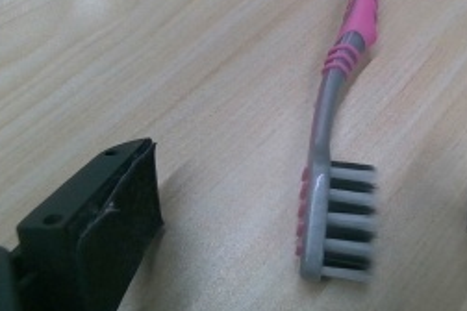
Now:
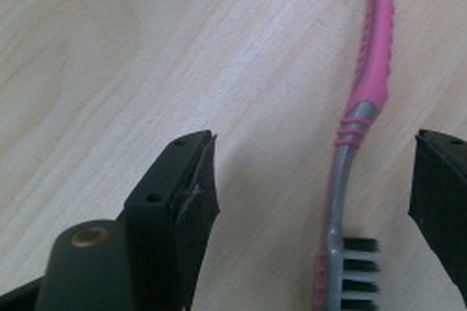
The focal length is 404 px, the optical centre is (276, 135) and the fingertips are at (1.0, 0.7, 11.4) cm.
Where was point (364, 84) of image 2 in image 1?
[350, 20]
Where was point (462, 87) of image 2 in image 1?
[454, 45]
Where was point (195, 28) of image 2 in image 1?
out of view
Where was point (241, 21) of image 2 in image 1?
out of view
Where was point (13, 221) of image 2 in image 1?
out of view
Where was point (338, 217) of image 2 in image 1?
[324, 131]
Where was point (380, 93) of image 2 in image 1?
[369, 29]
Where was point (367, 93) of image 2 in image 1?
[355, 26]
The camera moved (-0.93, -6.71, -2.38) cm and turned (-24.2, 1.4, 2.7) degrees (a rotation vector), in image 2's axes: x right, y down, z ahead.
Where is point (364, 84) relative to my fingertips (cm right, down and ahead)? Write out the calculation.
In image 1: (350, 20)
Lens distortion: small
With the camera's turn undone = (350, 20) rotated by (24.2, -1.4, -2.7) degrees = (346, -208)
Parallax in y = -208 - 84 = -292 px
Pixels from centre = -208 - 135 = -343 px
Depth = (focal length * move down - pixels from centre * move ahead) / parallax = (404 * (-6.71) - (-343) * (-2.38)) / (-292) = (-2710.84 - 816.34) / (-292) = -3527.18 / (-292) = 12.1 cm
Right of the camera = (x - centre x) * depth / focal length = (364 - 276) * 12.1 / 404 = 2.6 cm
Down from the camera = (y - centre y) * depth / focal length = (84 - 135) * 12.1 / 404 = -1.5 cm
From the fingertips = (right, down, depth) - fingertips = (2.6, -1.5, 12.1) - (1.0, 0.7, 11.4) = (1.6, -2.2, 0.7) cm
Is that point where the fingertips would close? no
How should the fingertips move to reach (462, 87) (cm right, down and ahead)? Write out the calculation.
In image 1: (454, 45)
Lens distortion: small
With the camera's turn undone = (454, 45) rotated by (24.2, -1.4, -2.7) degrees = (470, -175)
Parallax in y = -175 - 87 = -262 px
Pixels from centre = -175 - 135 = -310 px
Depth = (focal length * move down - pixels from centre * move ahead) / parallax = (404 * (-6.71) - (-310) * (-2.38)) / (-262) = (-2710.84 - 737.8) / (-262) = -3448.64 / (-262) = 13.2 cm
Right of the camera = (x - centre x) * depth / focal length = (462 - 276) * 13.2 / 404 = 6.1 cm
Down from the camera = (y - centre y) * depth / focal length = (87 - 135) * 13.2 / 404 = -1.6 cm
From the fingertips = (right, down, depth) - fingertips = (6.1, -1.6, 13.2) - (1.0, 0.7, 11.4) = (5.1, -2.3, 1.8) cm
Is that point where the fingertips would close? no
